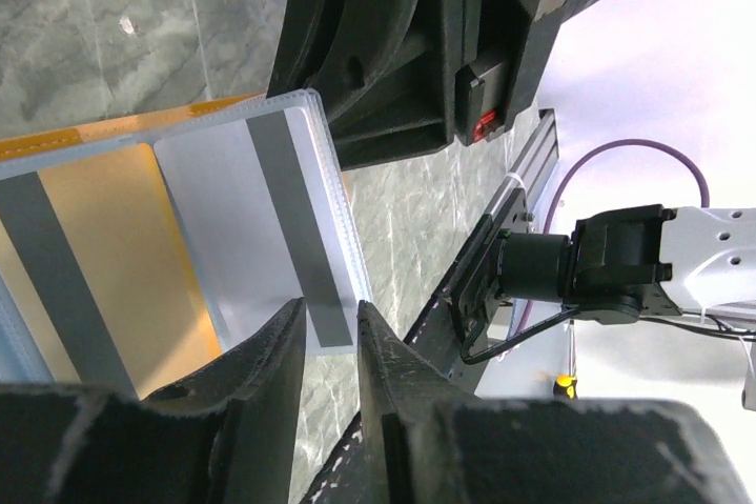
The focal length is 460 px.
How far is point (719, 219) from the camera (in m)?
0.307
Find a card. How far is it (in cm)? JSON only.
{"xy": [74, 220], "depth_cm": 12.8}
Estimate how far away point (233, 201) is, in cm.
14.9
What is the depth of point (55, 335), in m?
0.125
